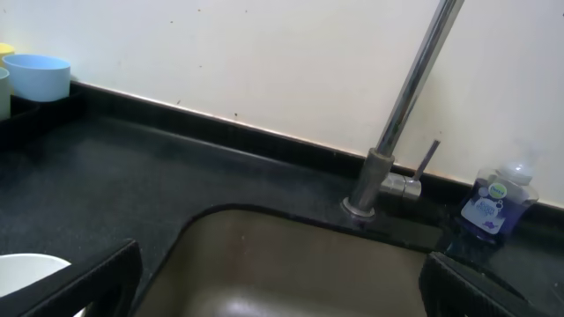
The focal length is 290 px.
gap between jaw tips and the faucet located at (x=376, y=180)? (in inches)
12 in
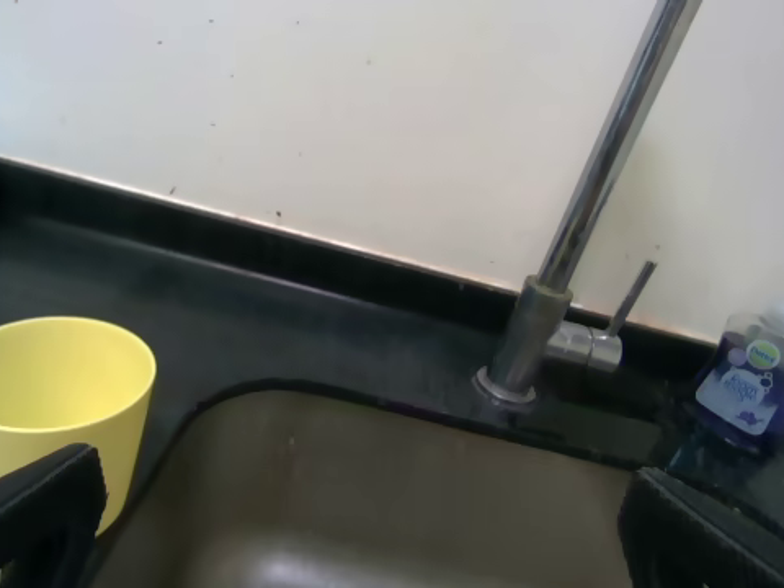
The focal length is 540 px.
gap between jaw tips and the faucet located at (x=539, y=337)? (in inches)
12 in
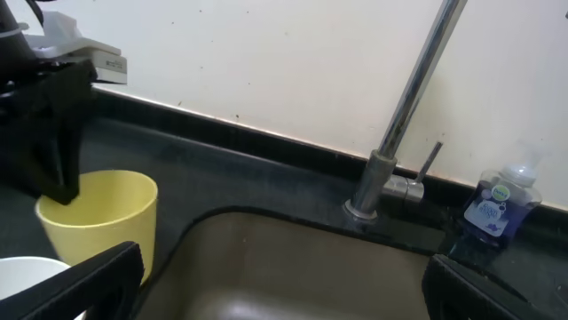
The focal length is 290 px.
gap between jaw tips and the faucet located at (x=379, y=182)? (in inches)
12 in
